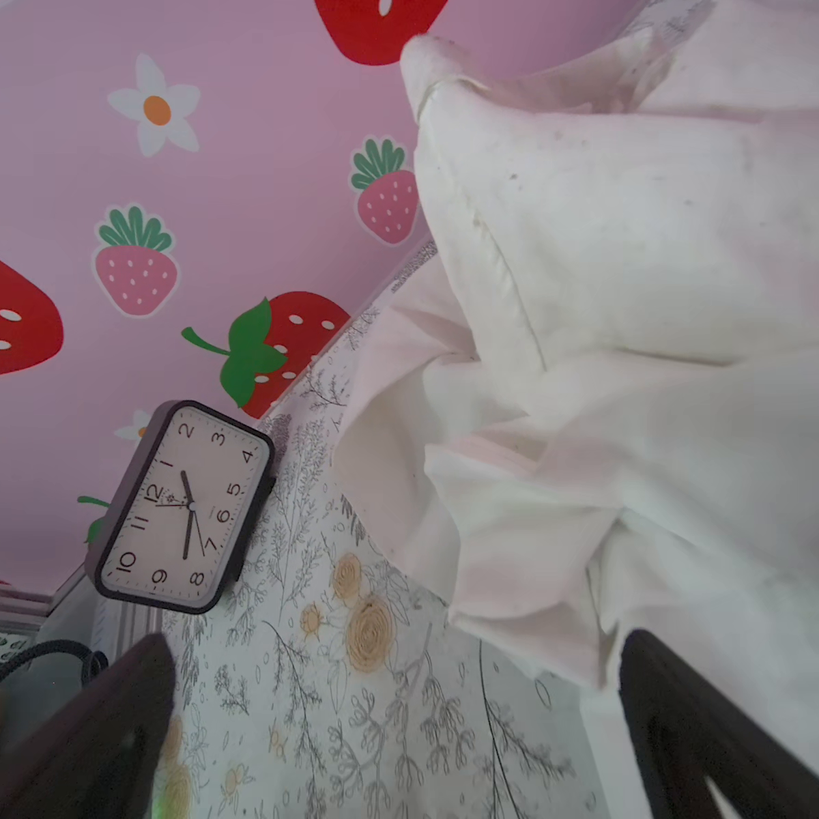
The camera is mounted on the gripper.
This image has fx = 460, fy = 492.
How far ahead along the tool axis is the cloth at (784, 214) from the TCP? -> Something like 0.062 meters.
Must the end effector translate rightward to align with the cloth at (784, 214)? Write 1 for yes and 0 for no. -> 1
